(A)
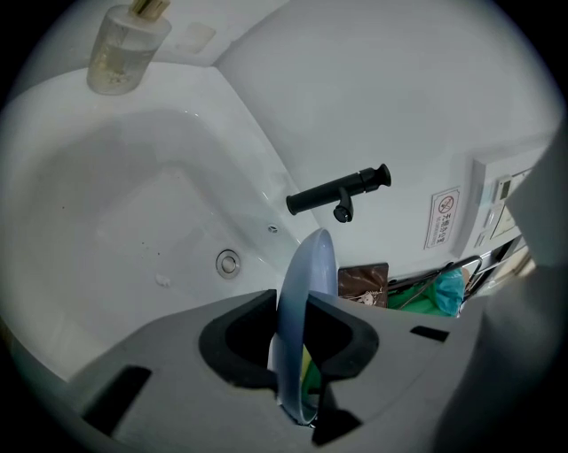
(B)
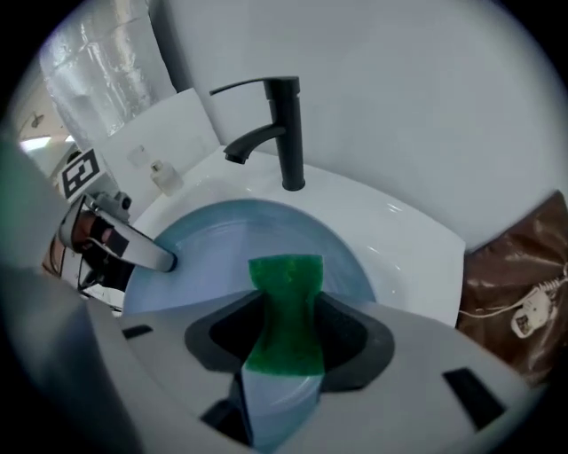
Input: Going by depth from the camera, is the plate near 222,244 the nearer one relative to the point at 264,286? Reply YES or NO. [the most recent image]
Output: NO.
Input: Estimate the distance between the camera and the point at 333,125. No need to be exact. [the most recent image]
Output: Around 203mm.
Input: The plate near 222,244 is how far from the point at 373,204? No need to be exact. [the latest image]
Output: Around 242mm.
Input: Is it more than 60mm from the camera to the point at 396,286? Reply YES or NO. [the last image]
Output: YES.
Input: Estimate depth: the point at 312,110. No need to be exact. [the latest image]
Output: Around 202mm.
